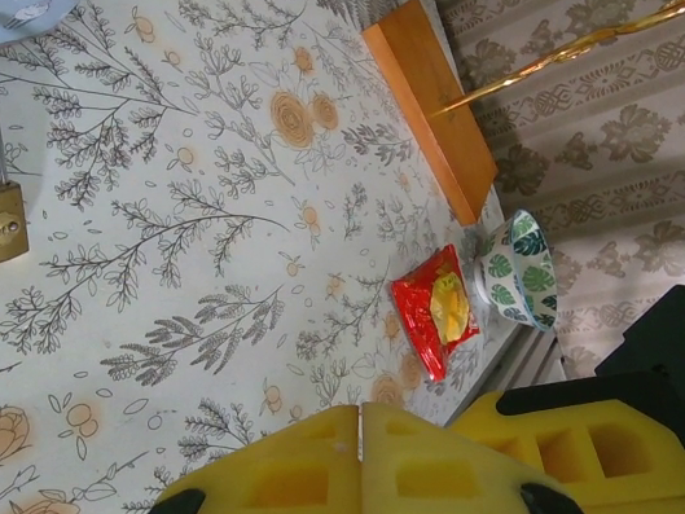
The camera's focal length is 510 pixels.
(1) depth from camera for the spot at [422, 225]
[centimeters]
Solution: Depth: 44.8 cm.
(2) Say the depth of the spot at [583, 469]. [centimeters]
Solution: Close to 9.8 cm.
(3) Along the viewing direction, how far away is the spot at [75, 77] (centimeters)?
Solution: Estimated at 22.1 cm.
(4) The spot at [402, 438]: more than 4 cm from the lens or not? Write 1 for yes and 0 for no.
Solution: 1
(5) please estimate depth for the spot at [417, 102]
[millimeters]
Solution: Its depth is about 452 mm.
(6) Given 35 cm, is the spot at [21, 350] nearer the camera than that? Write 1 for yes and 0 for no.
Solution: 1
